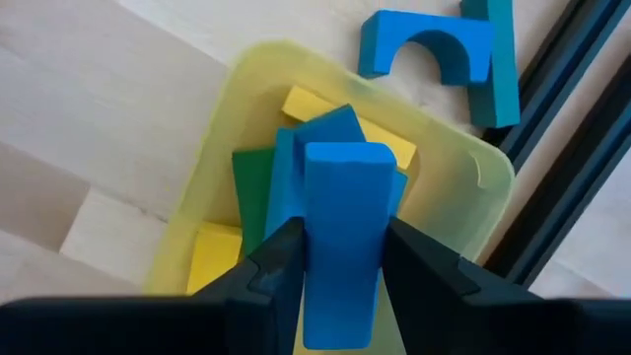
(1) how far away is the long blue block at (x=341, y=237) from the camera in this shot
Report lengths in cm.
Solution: 9.2
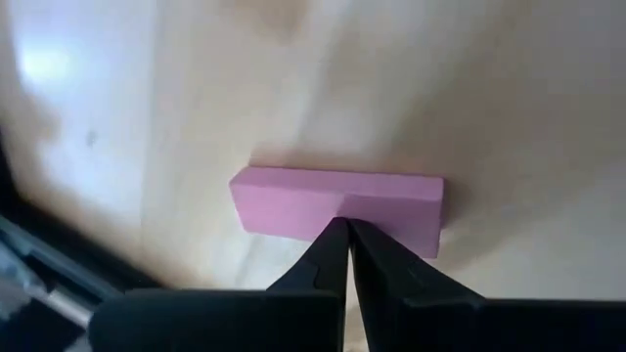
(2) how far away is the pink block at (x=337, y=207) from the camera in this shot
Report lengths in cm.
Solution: 10.7
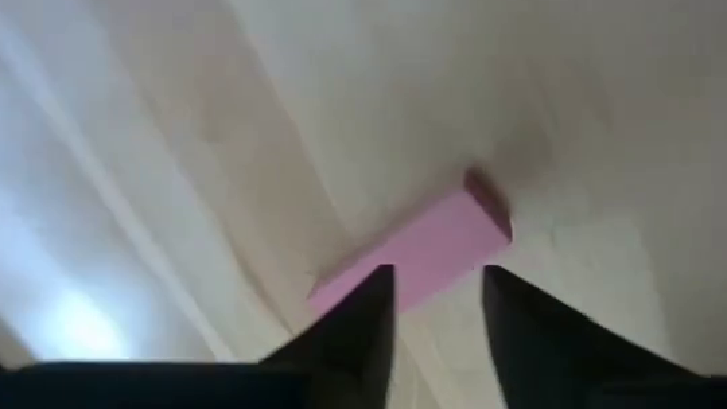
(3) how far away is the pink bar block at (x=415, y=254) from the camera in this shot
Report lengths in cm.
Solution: 15.0
